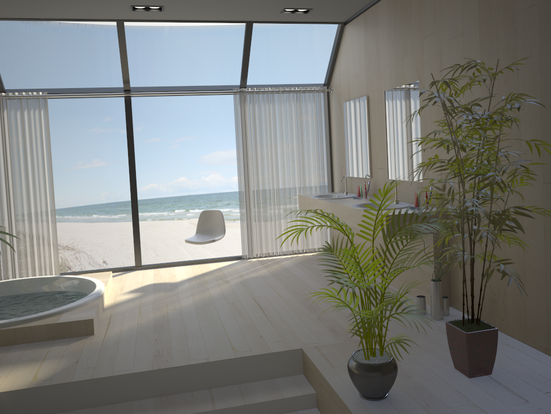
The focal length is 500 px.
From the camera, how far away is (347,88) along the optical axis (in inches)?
225

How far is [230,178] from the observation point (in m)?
16.3

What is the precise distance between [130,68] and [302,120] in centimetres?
1096

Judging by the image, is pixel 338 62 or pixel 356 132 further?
pixel 338 62

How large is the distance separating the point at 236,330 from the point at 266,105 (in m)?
3.15

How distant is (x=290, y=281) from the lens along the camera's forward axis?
5080 millimetres

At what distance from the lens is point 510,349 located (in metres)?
3.16

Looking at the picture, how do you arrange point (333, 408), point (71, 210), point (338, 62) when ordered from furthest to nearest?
1. point (71, 210)
2. point (338, 62)
3. point (333, 408)

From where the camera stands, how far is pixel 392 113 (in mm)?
4719

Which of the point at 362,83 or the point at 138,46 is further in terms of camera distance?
the point at 138,46

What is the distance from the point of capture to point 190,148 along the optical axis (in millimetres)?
16049

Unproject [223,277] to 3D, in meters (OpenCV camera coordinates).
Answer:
(-0.56, 0.75, 5.39)

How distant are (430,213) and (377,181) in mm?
2480

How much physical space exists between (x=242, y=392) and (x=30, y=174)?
3771mm

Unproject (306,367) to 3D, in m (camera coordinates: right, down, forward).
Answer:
(0.20, 1.03, 3.28)

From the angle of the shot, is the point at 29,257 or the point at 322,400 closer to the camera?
the point at 322,400

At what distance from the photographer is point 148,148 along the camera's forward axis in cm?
1578

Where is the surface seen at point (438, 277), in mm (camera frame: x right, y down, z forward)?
(1219, 525, 3773)

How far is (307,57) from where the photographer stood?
15936 mm

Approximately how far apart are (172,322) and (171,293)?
0.87 metres

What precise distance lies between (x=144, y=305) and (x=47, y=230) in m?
1.89

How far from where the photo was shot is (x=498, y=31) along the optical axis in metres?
3.18

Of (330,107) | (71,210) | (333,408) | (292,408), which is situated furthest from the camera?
(71,210)
